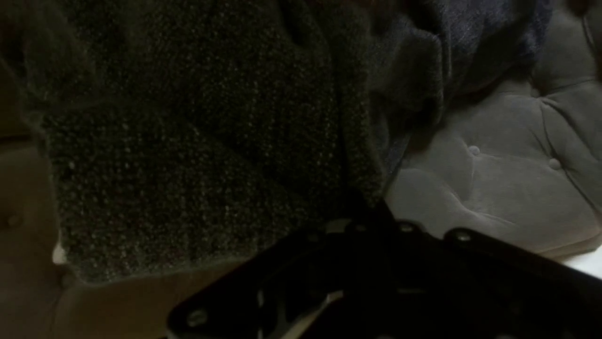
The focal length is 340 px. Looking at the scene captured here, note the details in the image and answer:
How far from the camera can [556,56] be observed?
0.60m

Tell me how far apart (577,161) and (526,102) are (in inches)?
5.52

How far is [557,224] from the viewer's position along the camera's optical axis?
1.973 feet

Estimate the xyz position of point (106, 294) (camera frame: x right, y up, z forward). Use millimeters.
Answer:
(-264, -164, 463)

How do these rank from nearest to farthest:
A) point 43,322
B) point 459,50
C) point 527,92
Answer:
1. point 43,322
2. point 459,50
3. point 527,92

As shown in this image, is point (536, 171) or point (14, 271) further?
point (536, 171)

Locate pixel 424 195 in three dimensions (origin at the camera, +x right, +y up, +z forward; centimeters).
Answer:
(21.3, -4.1, 60.8)

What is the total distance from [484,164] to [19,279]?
775mm

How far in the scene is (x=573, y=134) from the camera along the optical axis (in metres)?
0.60

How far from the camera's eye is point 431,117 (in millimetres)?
619

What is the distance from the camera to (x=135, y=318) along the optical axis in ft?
1.50

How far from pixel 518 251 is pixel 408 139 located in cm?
55.7

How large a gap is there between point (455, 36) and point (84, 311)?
645mm

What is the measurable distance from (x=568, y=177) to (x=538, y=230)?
110 mm

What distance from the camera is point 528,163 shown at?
2.073 feet

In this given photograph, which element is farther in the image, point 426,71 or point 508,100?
point 508,100

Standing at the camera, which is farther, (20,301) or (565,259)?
(565,259)

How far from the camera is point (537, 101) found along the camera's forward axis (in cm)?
65.0

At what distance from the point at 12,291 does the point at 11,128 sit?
275 millimetres

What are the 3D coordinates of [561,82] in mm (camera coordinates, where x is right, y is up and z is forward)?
(453, 158, 606)

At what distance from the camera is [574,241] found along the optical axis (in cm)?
63.0

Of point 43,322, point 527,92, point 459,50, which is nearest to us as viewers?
point 43,322

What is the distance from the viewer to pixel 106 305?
18.01 inches
